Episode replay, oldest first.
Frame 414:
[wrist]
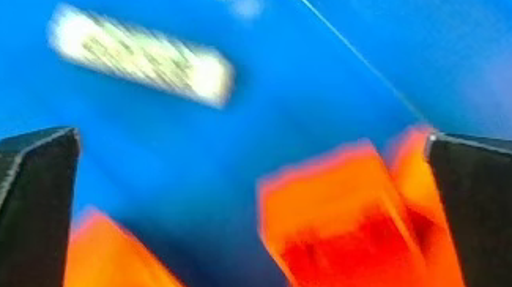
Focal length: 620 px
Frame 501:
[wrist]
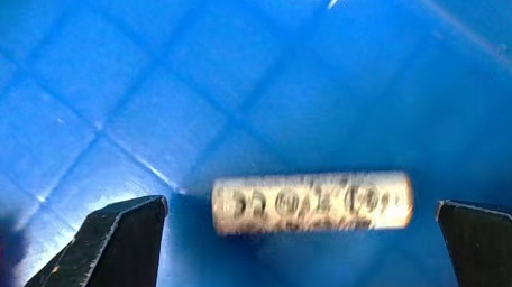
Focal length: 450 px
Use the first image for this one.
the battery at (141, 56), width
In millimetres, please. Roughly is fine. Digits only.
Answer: 16
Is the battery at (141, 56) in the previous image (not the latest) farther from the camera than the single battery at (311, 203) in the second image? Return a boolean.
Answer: True
